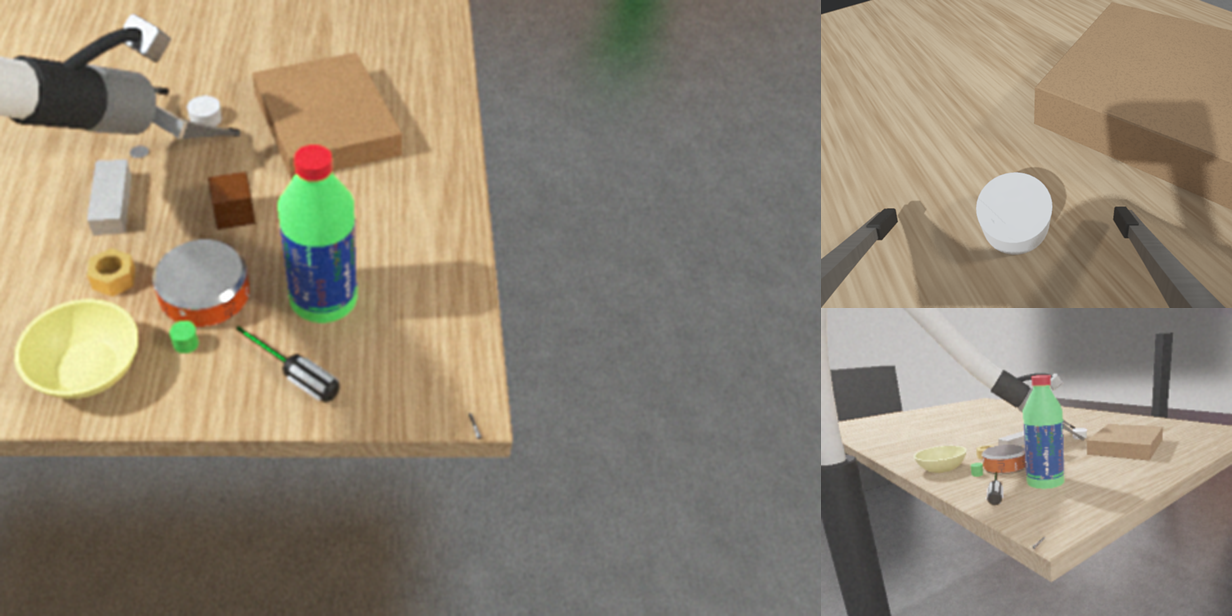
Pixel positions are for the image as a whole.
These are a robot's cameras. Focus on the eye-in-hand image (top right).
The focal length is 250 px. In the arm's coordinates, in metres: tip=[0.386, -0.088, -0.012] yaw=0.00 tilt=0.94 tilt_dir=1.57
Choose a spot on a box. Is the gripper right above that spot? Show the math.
Box: at (1148, 98)
Going straight down, the gripper lands at: (1006, 220)
Error right in the picture ≈ 0.077 m
Error up in the picture ≈ 0.056 m
Picture right, in the arm's axes = (cos(yaw), sin(yaw)) = (cos(0.00), sin(0.00)) = (1.000, 0.000)
Picture up, in the arm's axes = (-sin(yaw), cos(yaw)) = (0.000, 1.000)
Move = error right · picture right + error up · picture up = 0.077 · (1.000, 0.000) + 0.056 · (0.000, 1.000) = (0.077, 0.056) m
Target = tip + move = (0.386, -0.088) + (0.077, 0.056) = (0.463, -0.032) m
Length of the move = √(0.077² + 0.056²) = 0.095 m
Lined up (within 0.02 m)? 0.095 ≥ 0.02, so no
